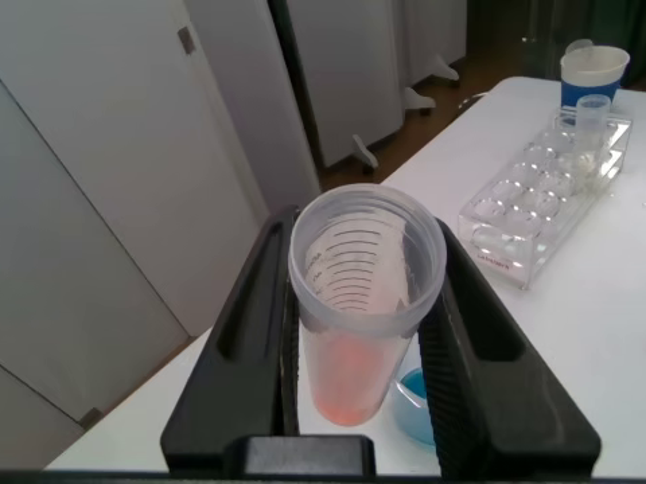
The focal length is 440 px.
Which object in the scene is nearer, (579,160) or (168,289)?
(579,160)

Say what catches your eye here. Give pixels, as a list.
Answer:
- tube [358,303]

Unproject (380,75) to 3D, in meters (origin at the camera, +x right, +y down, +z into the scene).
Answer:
(0.232, -0.679, 1.778)

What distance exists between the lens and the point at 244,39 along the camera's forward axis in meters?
1.047

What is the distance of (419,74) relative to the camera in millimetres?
2240

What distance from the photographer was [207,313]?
135.2cm

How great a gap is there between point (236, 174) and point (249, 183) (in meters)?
0.052

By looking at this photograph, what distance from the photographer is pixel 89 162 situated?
0.988m

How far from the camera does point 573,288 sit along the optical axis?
0.442 meters

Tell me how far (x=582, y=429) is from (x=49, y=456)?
4.835ft

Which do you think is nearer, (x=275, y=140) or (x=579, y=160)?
(x=579, y=160)

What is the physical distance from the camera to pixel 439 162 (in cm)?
63.9

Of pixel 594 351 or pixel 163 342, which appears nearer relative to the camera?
pixel 594 351

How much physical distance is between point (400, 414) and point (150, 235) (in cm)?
95.1

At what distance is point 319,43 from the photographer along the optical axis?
1.553 metres

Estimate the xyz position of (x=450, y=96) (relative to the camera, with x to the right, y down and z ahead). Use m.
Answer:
(0.626, -0.720, 2.155)

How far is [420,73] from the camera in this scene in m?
2.236

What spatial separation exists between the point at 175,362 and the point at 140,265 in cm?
81.7
